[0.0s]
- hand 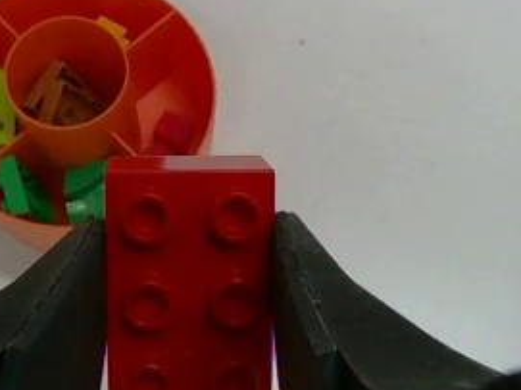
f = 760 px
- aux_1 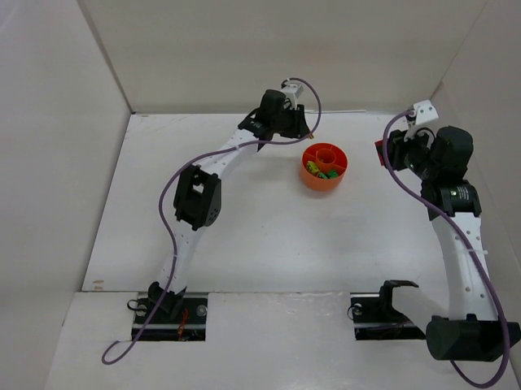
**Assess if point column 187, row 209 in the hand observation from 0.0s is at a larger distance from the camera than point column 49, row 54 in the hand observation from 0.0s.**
No

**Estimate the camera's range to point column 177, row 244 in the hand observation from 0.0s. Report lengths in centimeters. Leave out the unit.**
14.2

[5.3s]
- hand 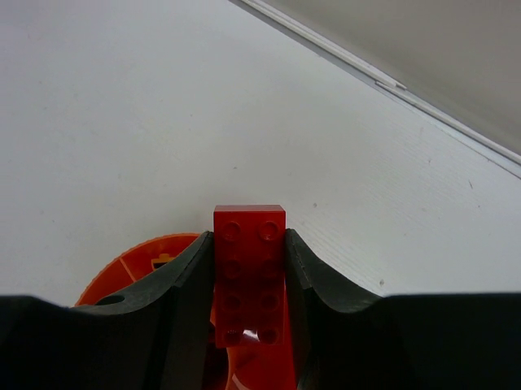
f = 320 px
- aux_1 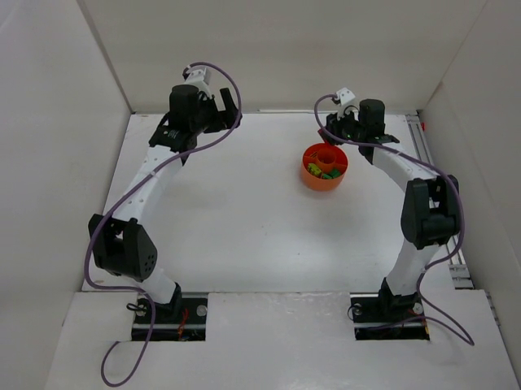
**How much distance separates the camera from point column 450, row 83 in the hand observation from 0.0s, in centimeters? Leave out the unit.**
51.6

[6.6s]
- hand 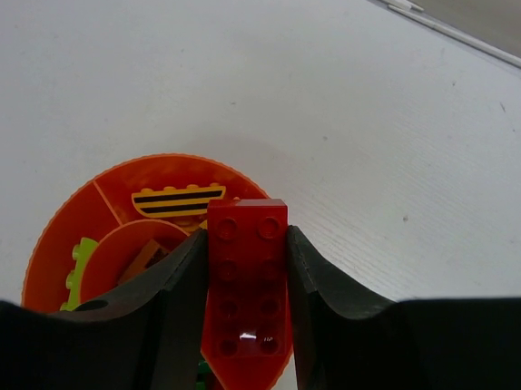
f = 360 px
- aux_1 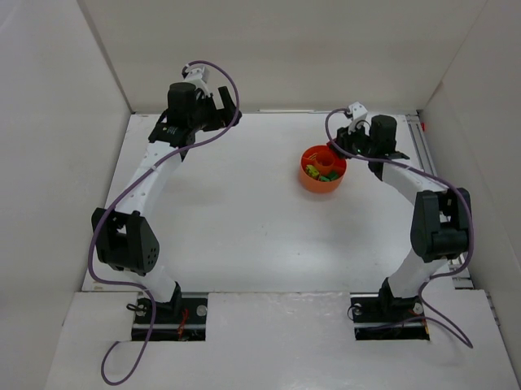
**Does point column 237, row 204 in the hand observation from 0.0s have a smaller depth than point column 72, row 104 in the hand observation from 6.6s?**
Yes

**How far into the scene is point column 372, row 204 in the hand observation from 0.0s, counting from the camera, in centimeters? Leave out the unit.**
48.4

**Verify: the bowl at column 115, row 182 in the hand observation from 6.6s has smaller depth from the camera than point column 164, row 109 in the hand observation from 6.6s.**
Yes

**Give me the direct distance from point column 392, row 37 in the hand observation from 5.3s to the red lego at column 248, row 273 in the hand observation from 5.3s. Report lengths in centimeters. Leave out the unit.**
31.5

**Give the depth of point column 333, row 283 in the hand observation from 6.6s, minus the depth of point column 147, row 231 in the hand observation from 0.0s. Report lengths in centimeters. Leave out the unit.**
-5.3

